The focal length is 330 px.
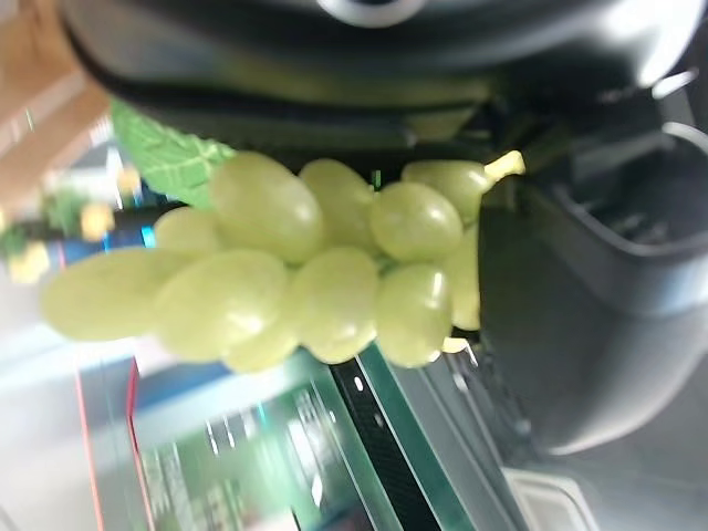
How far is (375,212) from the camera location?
0.071m

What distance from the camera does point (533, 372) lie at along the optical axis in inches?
2.53

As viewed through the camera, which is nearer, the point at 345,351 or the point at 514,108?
the point at 514,108

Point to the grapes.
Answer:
[299, 277]

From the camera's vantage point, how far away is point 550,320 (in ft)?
0.190

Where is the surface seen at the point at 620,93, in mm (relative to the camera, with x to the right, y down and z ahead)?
(35, -26, 49)

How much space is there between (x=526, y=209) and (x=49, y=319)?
0.088 m

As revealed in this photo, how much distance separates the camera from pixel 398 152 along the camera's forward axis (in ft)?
0.222

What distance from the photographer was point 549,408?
0.215 feet

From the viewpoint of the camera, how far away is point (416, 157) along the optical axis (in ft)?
0.232

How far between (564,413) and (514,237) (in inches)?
1.36

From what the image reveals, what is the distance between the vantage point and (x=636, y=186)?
0.165ft

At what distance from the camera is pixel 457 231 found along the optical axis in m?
0.071

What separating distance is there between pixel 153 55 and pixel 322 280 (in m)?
0.044

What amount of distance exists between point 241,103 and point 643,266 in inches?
2.60

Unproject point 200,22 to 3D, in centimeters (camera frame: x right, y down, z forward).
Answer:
(-2.5, -3.7, 5.0)

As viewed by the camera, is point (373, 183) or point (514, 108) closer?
point (514, 108)
